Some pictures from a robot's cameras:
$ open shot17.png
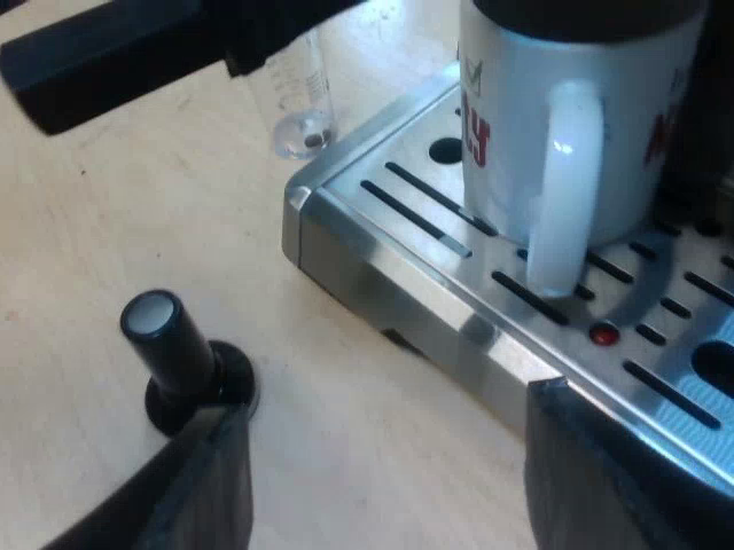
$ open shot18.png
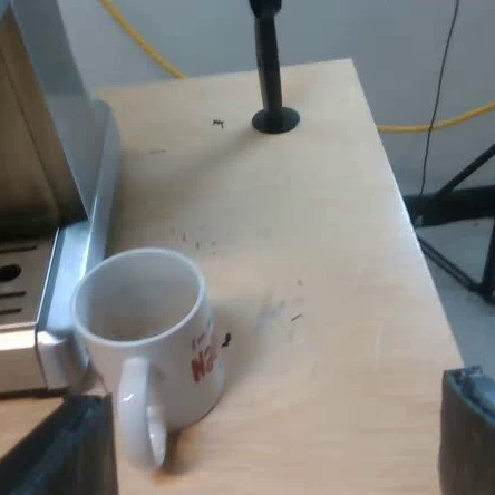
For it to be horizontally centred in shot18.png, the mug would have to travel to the right.
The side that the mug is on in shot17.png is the right.
